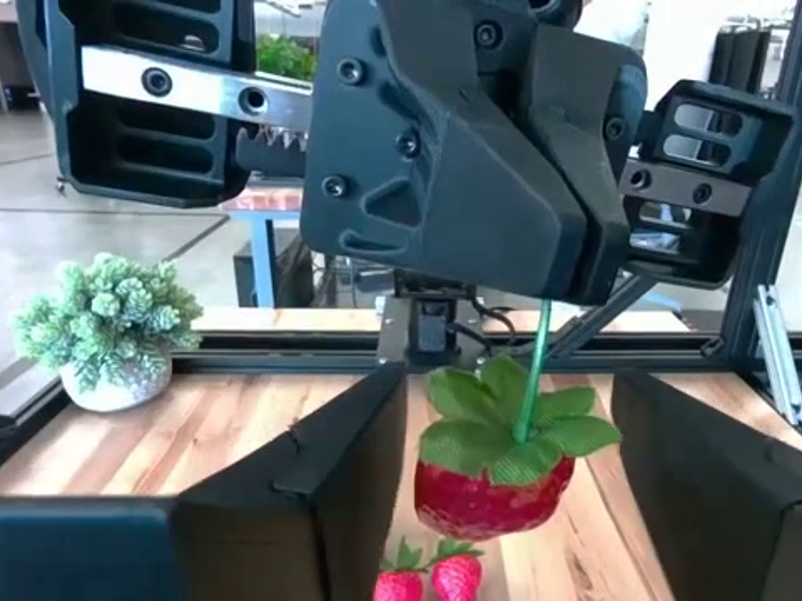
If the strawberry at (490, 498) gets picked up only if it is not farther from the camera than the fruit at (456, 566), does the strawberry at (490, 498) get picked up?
Yes

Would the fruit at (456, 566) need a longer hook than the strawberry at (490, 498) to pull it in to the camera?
Yes

